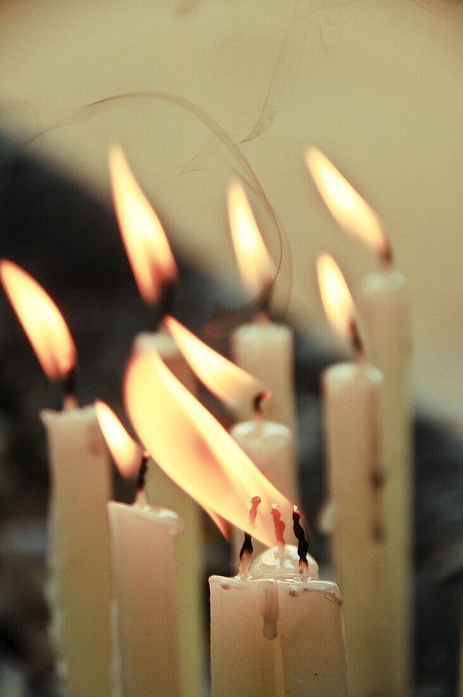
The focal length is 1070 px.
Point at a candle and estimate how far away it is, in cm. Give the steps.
Pixel: (262, 332)
Opposite edges: (235, 182), (294, 433)
Span in the image = sqrt((294 - 235)^2 + (433 - 182)^2) = 258 px
Physical span ≈ 8.2 cm
Depth = focal length * physical span / span in the image = 1070 * 8.2 / 258 = 34.0 cm
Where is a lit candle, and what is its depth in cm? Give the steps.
Pixel: (398, 408)
Opposite edges: (319, 153), (406, 692)
Span in the image = sqrt((406 - 319)^2 + (692 - 153)^2) = 546 px
Physical span ≈ 18.0 cm
Depth = focal length * physical span / span in the image = 1070 * 18.0 / 546 = 35.3 cm
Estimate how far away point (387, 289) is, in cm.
33.7
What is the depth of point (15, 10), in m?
0.394
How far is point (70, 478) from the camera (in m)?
0.287
